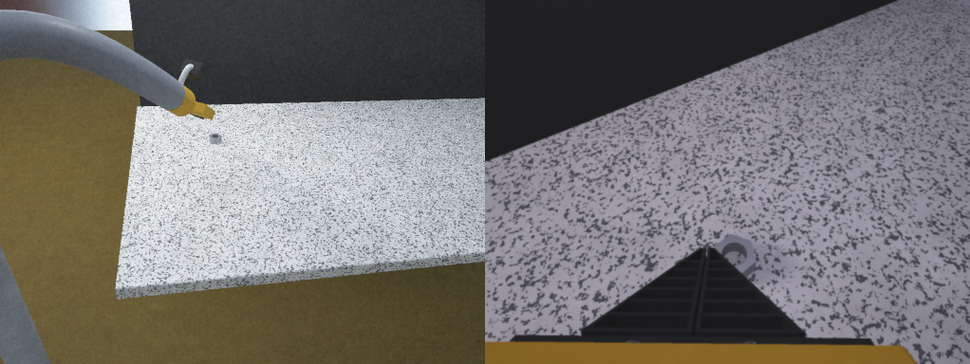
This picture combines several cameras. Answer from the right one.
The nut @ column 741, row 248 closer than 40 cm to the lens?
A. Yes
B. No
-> A
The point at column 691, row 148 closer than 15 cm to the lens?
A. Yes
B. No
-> B
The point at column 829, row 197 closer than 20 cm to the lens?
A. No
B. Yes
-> A
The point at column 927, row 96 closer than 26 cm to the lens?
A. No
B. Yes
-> A
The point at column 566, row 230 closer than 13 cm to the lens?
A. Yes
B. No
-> B
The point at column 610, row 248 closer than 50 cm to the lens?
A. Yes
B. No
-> A
